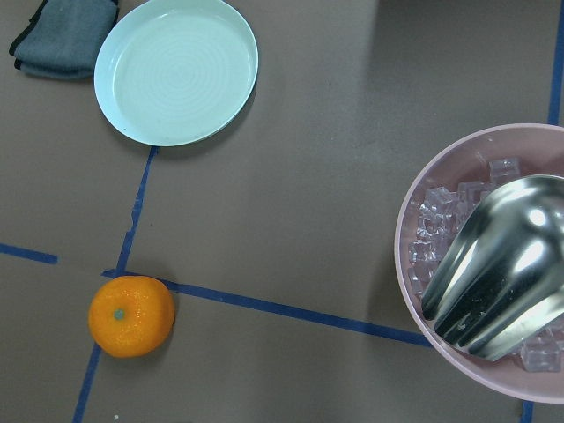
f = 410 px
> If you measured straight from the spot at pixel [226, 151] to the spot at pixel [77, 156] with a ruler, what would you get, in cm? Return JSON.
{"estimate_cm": 17.0}
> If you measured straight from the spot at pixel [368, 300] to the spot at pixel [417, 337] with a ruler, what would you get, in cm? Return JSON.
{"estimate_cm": 5.4}
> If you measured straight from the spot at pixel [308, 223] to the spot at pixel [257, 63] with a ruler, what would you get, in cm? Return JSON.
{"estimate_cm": 18.4}
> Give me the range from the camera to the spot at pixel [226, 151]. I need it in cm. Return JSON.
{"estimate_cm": 43.9}
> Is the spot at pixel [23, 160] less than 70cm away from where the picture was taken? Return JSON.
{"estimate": true}
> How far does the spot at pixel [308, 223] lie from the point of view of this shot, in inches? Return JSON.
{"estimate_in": 16.2}
